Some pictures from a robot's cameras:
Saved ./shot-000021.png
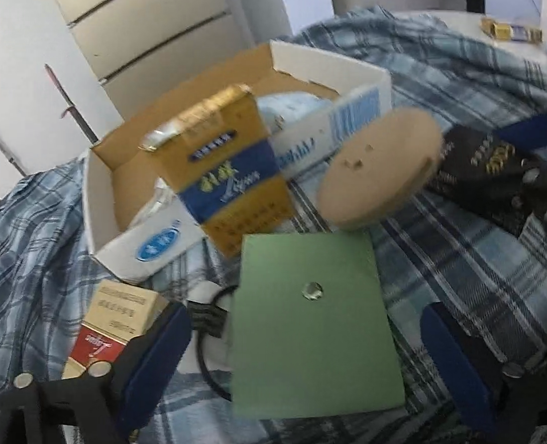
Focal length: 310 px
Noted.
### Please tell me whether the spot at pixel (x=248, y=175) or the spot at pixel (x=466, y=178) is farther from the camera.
the spot at pixel (x=248, y=175)

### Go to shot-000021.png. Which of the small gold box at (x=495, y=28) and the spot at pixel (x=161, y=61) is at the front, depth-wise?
the small gold box at (x=495, y=28)

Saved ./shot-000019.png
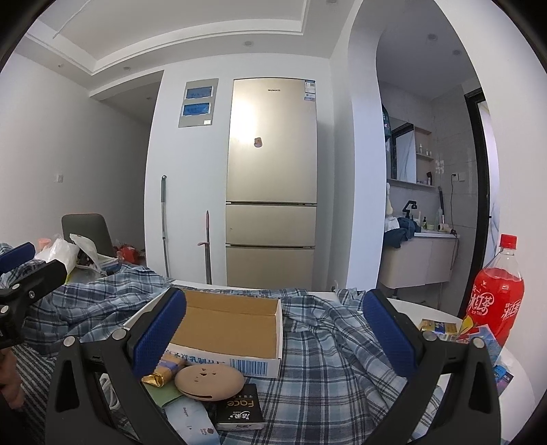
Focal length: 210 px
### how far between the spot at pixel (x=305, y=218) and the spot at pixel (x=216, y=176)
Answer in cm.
88.6 cm

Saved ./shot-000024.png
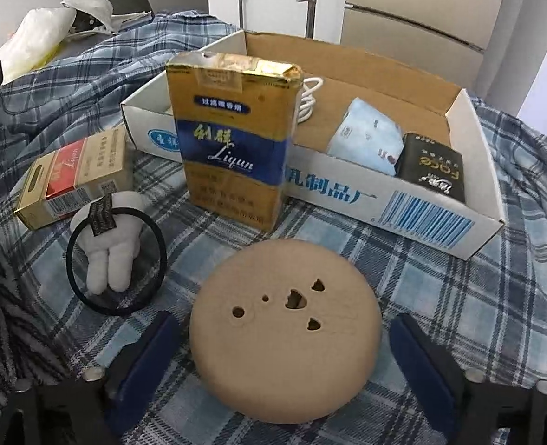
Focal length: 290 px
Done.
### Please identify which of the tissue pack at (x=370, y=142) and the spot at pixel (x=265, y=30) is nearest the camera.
the tissue pack at (x=370, y=142)

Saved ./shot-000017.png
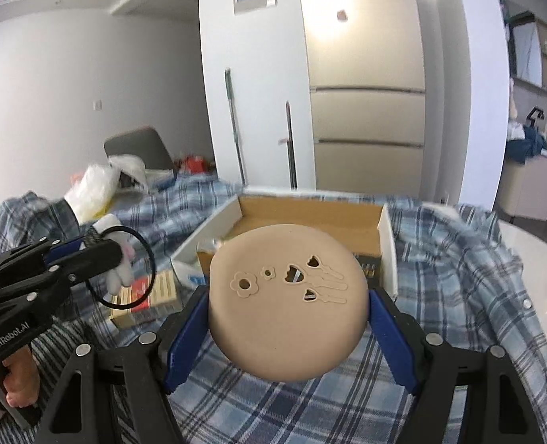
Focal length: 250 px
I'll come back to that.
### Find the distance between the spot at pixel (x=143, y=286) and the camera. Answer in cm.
25.3 cm

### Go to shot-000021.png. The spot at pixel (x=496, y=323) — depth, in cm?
11.0 cm

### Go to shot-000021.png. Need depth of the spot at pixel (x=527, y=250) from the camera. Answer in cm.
12.3 cm

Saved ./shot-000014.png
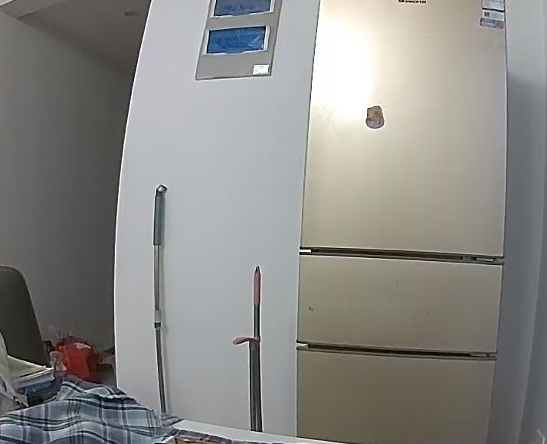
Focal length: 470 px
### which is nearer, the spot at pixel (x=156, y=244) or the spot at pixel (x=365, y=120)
the spot at pixel (x=365, y=120)

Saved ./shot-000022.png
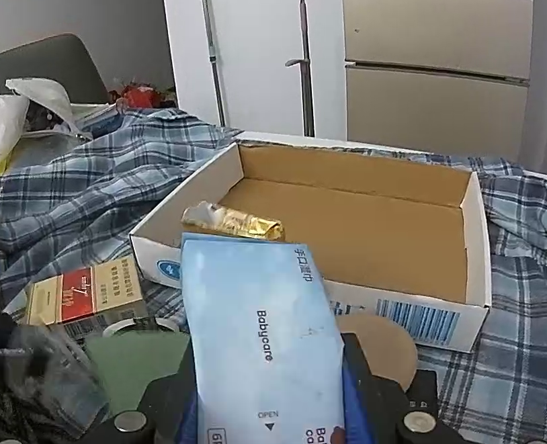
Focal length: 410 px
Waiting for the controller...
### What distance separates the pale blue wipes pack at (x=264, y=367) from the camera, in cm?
9.9 cm

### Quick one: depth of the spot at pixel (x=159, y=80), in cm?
345.3 cm

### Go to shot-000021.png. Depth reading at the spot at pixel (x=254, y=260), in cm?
15.6 cm

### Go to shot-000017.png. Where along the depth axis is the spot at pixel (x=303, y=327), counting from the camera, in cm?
9.6 cm

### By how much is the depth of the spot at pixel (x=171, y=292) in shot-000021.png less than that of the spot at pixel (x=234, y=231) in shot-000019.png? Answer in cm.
102.6 cm

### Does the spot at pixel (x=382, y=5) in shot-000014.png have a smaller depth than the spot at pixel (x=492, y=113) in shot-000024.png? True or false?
false

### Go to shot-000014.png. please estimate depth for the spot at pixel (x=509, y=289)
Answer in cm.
153.0 cm

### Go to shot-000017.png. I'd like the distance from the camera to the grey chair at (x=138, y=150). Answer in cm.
98.3 cm

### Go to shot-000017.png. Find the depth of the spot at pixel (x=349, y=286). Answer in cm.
10.4 cm

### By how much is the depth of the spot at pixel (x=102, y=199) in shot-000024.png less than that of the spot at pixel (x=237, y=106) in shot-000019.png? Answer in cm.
98.7 cm

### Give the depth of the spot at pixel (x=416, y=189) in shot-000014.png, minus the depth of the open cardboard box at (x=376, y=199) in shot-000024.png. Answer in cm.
101.1 cm

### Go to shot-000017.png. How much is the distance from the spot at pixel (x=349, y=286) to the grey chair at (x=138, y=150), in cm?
116.4 cm

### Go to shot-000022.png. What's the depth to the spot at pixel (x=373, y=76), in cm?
108.0 cm

